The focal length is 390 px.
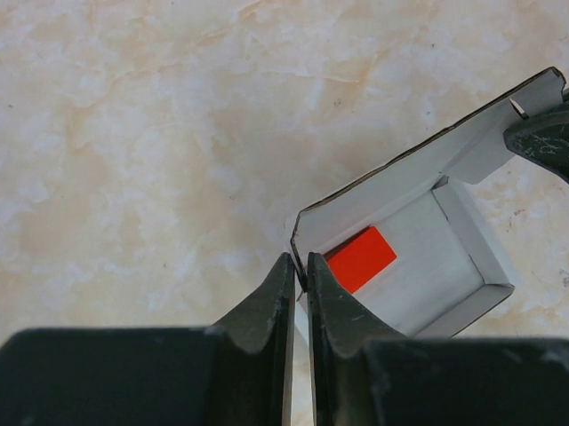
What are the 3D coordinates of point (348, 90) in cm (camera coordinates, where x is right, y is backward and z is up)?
(4.6, -27.7, 8.9)

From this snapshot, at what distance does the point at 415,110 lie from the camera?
0.899 ft

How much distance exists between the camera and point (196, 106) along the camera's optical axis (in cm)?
27.6

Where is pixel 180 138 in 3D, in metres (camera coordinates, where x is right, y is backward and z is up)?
(-0.072, -0.272, 0.053)

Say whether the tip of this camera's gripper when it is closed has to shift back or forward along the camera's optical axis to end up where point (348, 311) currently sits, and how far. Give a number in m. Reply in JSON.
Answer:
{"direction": "back", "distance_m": 0.061}

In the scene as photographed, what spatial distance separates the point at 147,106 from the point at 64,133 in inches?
2.35

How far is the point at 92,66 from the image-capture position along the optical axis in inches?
11.10

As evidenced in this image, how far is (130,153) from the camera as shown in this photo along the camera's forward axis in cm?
27.0

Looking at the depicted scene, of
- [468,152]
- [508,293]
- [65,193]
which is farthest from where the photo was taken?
[65,193]

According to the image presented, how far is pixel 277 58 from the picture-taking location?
28.2 centimetres

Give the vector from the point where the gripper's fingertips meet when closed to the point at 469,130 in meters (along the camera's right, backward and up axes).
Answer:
(0.072, -0.010, 0.055)

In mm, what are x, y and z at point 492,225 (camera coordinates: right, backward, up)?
(145, -259, -9)

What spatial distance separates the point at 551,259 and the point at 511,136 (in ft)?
0.457

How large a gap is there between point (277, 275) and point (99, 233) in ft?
0.617

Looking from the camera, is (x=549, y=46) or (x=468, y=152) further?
(x=549, y=46)

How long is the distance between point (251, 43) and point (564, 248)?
26.7 centimetres

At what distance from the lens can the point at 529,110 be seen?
0.151m

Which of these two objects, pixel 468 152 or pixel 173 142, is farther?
pixel 173 142

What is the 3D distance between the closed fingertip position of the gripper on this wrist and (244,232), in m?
0.116

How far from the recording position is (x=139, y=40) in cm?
28.5

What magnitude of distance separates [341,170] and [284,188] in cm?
4.2

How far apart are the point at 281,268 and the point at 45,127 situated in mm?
237

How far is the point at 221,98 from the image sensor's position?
27.7cm

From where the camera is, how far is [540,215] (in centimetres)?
26.0

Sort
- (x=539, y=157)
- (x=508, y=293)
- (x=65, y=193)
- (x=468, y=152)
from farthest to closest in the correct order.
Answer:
(x=65, y=193), (x=508, y=293), (x=468, y=152), (x=539, y=157)

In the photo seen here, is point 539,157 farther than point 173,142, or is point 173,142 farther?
point 173,142

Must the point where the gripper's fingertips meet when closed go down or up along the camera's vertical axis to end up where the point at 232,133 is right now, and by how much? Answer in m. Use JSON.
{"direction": "up", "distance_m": 0.075}
